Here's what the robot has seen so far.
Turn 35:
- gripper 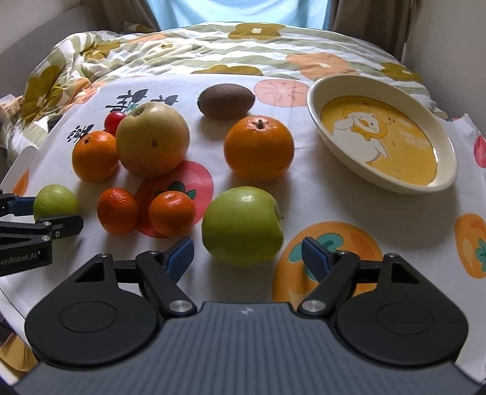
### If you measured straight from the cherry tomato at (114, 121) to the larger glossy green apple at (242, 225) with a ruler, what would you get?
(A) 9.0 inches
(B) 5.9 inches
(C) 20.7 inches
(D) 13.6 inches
(A) 9.0 inches

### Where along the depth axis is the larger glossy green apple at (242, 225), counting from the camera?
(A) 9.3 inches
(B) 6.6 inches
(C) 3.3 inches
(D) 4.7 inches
(D) 4.7 inches

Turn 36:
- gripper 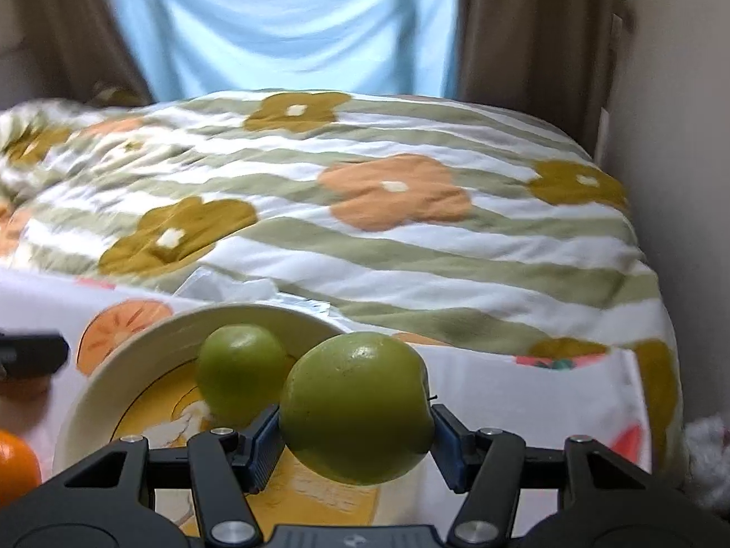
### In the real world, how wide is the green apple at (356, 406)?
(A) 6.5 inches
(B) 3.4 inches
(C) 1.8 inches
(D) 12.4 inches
(C) 1.8 inches

